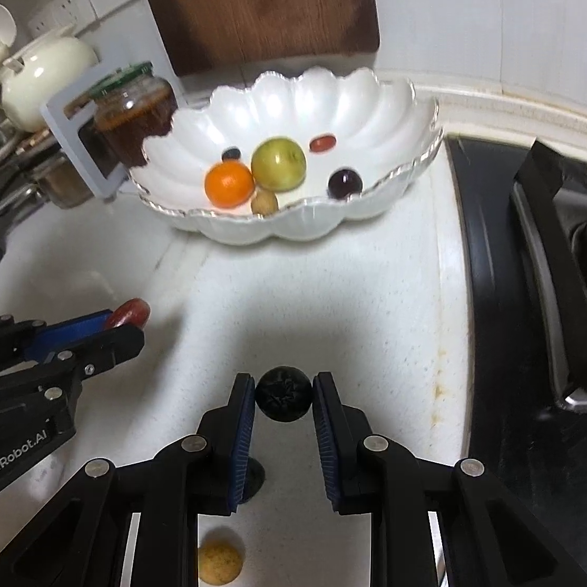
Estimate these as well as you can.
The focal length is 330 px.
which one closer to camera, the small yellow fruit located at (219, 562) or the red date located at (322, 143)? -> small yellow fruit
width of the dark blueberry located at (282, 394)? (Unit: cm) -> 2.2
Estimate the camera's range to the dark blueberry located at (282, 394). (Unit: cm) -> 11.6
